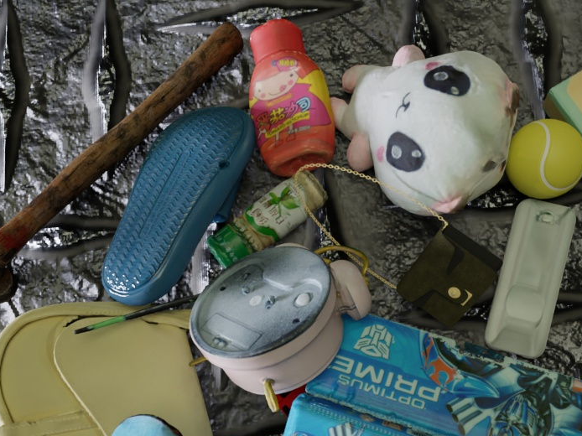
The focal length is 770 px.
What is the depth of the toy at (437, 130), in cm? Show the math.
Edge pixels: (331, 105), (518, 105)
Real span ≈ 15.8 cm
Span in the image = 518 − 331 = 187 px
Depth = focal length × real span / span in the image = 770 × 15.8 / 187 = 65.1 cm
